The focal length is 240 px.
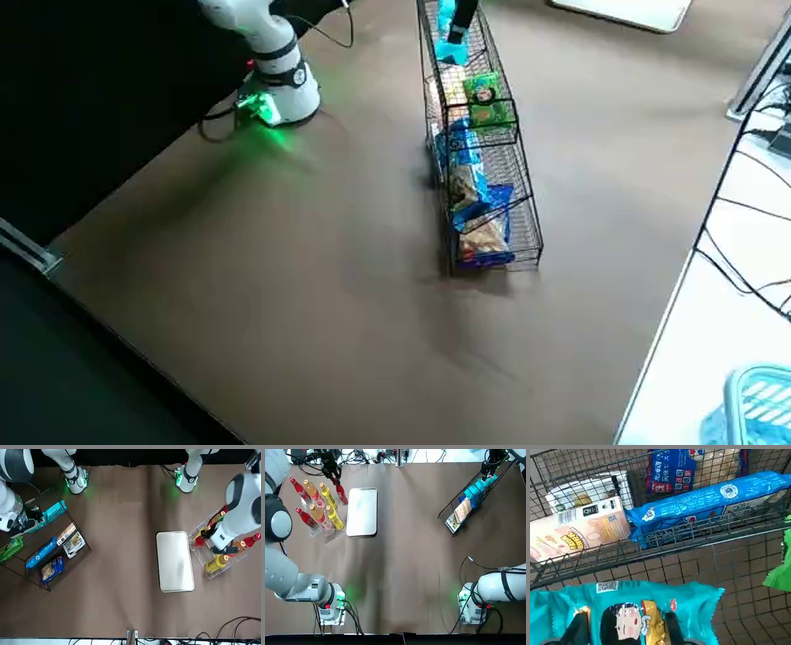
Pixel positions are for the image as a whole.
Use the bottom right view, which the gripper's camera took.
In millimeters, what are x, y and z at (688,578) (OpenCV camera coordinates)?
(69, 77, 589)

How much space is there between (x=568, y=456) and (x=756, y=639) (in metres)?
0.687

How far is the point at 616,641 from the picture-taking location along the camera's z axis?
0.140 m

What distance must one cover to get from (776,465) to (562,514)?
1.454ft

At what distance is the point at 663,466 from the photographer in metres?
0.429

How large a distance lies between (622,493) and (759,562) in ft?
1.241

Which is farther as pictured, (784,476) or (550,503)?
(550,503)

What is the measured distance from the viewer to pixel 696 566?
581mm

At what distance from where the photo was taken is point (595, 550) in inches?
14.31

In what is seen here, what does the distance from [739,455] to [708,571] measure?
276mm

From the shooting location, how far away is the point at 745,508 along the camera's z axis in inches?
12.75

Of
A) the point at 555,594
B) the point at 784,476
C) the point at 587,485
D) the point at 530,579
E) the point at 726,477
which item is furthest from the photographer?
the point at 530,579

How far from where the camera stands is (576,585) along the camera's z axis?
560mm

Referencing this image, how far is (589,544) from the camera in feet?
1.130

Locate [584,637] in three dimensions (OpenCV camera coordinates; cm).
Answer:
(-4.4, 5.3, 13.5)

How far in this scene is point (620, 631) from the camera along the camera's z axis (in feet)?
0.463

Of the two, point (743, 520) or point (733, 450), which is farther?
point (733, 450)
